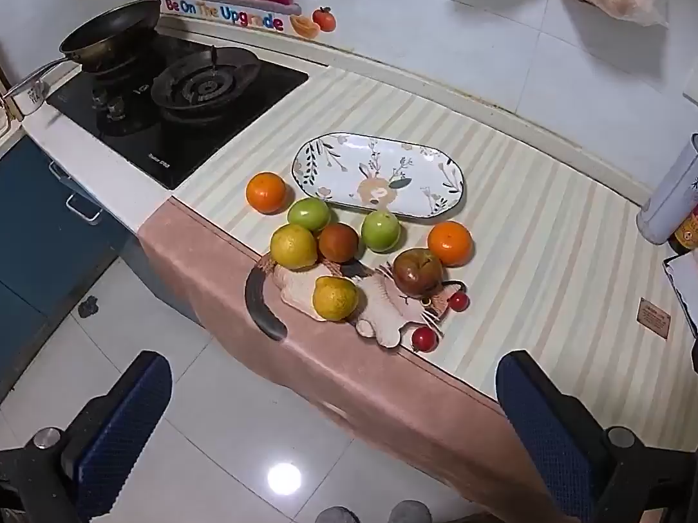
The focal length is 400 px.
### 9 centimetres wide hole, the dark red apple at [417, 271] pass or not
Yes

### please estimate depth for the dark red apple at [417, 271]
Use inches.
About 19.6 inches

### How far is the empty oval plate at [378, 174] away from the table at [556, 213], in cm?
About 31.7 centimetres

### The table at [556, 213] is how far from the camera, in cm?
About 60.2 centimetres

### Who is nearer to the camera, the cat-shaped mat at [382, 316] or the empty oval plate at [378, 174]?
The cat-shaped mat

